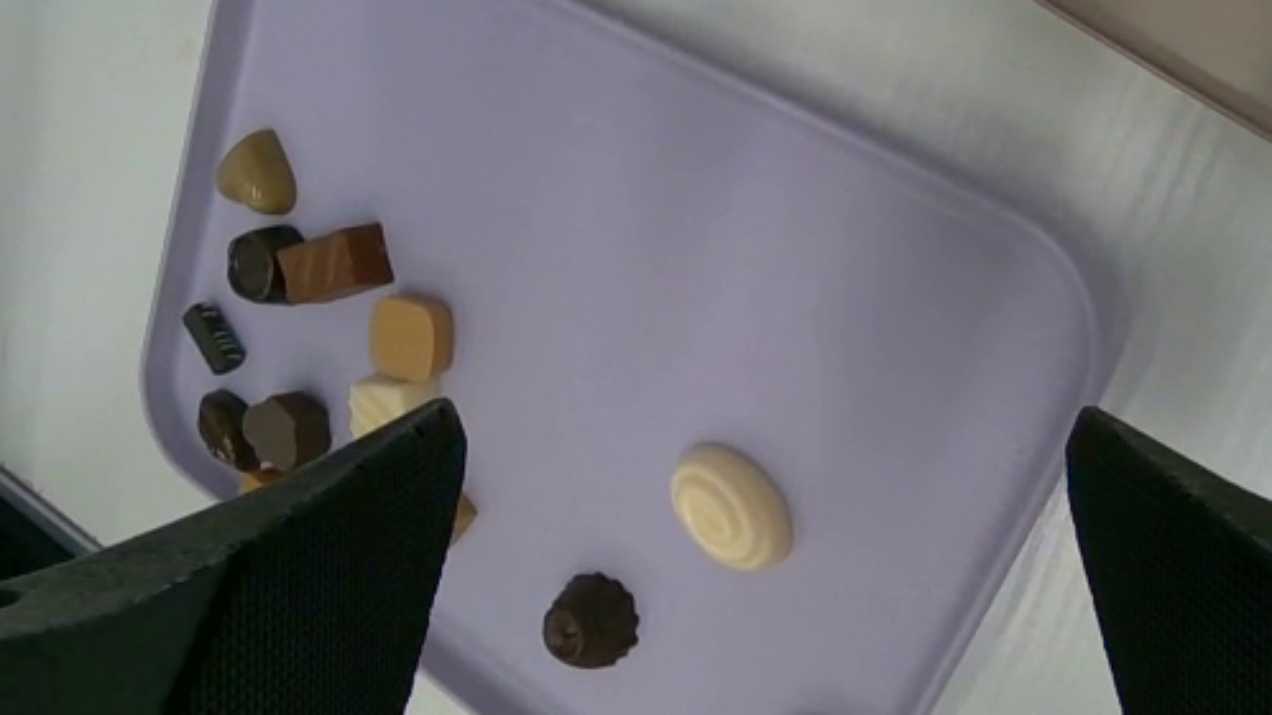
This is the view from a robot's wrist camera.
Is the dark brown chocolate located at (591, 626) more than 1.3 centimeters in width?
yes

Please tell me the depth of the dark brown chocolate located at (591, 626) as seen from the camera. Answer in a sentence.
From the lens, the dark brown chocolate located at (591, 626) is about 29.5 centimeters away.

